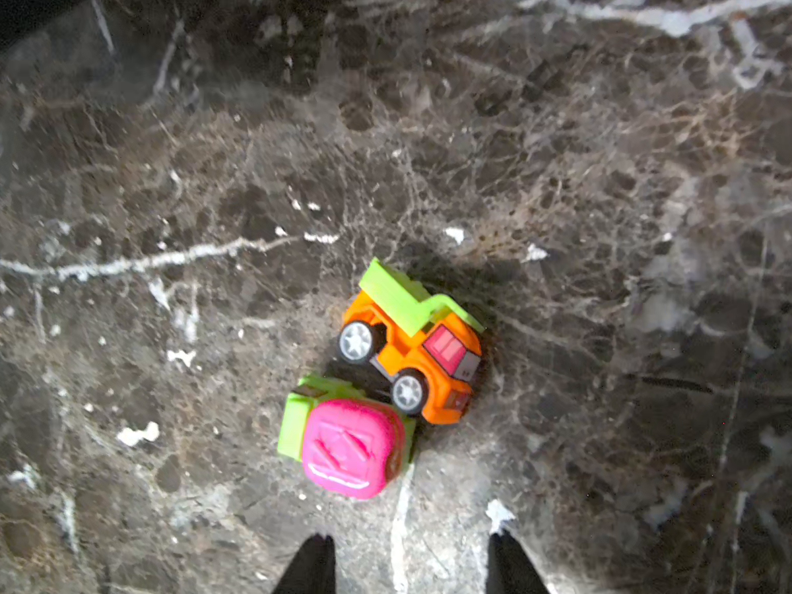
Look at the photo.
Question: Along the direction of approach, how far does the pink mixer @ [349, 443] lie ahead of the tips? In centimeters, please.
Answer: 3.7 cm

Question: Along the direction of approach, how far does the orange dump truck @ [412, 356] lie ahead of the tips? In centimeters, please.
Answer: 4.9 cm

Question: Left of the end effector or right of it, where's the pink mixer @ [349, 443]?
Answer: left

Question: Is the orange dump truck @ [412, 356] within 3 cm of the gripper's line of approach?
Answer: yep

